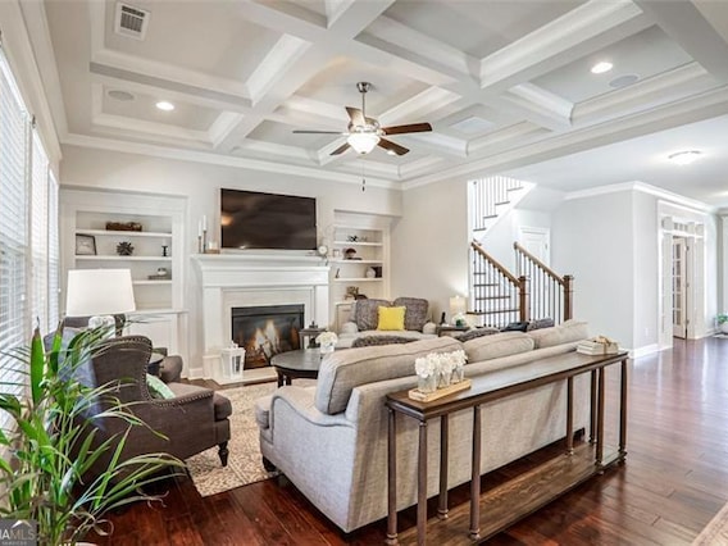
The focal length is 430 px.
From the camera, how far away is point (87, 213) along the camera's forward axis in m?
5.31

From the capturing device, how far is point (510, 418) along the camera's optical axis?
279 cm

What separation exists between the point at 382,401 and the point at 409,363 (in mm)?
340

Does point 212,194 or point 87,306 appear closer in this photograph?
point 87,306

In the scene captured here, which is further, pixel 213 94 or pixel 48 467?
pixel 213 94

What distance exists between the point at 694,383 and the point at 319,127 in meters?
5.42

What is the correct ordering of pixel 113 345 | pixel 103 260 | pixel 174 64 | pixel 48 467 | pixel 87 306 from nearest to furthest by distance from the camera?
pixel 48 467, pixel 113 345, pixel 87 306, pixel 174 64, pixel 103 260

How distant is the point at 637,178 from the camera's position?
6647 mm

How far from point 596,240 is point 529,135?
3274mm

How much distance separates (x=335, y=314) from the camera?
7042 mm

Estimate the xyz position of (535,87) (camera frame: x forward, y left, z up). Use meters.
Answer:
(4.06, -1.61, 1.74)

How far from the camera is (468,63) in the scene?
3491mm

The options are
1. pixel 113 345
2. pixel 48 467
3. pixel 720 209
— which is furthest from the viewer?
pixel 720 209

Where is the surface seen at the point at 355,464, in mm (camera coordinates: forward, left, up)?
(2084, 40, -925)

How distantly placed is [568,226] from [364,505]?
7123 millimetres

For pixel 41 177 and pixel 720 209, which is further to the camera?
pixel 720 209

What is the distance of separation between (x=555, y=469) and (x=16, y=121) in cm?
409

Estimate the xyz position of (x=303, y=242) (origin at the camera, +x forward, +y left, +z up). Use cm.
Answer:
(638, 90, 44)

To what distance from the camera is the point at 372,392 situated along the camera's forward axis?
6.94 ft

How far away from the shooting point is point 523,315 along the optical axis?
6.01 m

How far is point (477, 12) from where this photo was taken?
2.90 m

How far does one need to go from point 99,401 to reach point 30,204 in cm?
164

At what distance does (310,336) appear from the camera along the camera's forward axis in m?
5.67
